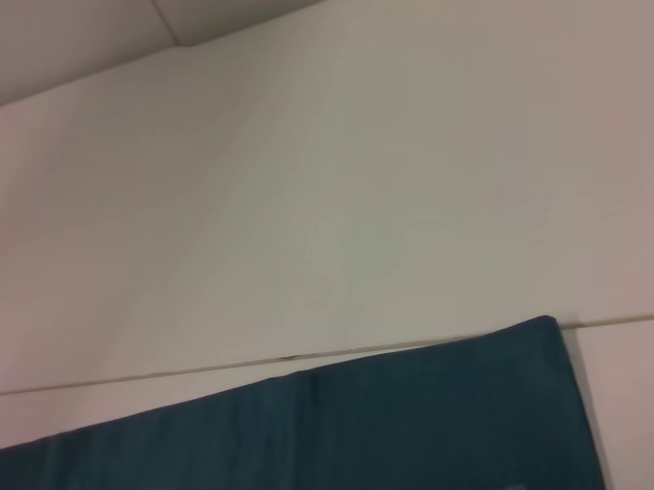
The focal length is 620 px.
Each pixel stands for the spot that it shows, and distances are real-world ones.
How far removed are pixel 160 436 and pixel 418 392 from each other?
180 mm

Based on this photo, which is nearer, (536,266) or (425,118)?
(536,266)

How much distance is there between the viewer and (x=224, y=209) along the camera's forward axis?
0.588 metres

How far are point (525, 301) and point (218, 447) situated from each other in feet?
0.699

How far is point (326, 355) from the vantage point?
0.413m

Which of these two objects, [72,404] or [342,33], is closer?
[72,404]

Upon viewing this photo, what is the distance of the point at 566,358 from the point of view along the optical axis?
0.341m

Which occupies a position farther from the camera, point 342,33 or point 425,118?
point 342,33

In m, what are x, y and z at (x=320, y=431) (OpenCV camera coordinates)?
(-0.008, 0.110, 0.373)

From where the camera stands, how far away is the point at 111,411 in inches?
17.96

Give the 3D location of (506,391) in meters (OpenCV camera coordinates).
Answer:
(0.095, 0.079, 0.341)

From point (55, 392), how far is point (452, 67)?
45.4 centimetres

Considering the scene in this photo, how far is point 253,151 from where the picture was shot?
0.639 meters

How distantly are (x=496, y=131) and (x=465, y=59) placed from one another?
12.7cm

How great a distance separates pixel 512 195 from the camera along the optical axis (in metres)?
0.448

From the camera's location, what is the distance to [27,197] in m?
0.786

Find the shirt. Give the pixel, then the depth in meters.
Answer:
(409, 428), 0.350 meters

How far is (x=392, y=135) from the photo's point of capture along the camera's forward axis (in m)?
0.560
